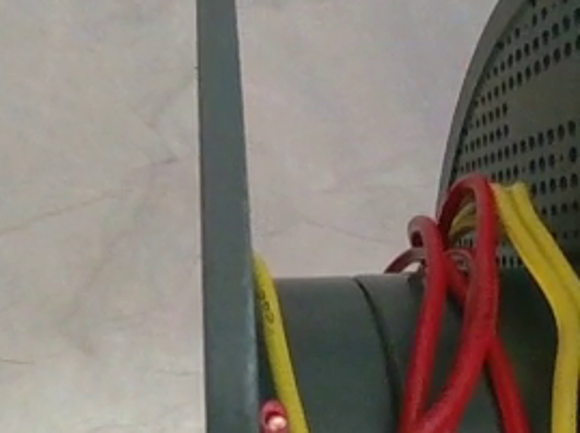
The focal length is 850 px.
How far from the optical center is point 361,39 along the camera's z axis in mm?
460

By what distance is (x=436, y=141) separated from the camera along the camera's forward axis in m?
0.499

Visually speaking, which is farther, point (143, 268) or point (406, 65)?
point (406, 65)

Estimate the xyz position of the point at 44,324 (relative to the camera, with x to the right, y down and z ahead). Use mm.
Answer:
(-93, 41, 315)

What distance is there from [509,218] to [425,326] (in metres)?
0.029

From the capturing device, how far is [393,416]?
128 millimetres

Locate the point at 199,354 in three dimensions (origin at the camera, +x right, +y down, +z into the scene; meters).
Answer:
(-0.039, 0.060, 0.365)

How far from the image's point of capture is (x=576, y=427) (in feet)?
0.414

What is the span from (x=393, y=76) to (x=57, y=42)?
0.209 meters

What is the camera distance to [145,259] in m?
0.350

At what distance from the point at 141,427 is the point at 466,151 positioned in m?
0.201

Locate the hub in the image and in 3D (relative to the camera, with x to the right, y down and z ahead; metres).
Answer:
(363, 382), at (0.011, 0.025, 0.130)

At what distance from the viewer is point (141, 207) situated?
35.1 cm

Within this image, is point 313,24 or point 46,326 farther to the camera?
point 313,24

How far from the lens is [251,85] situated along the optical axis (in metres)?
0.401

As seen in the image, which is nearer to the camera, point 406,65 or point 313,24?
point 313,24

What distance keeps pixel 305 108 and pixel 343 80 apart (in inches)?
1.39

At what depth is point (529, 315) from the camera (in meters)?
0.145
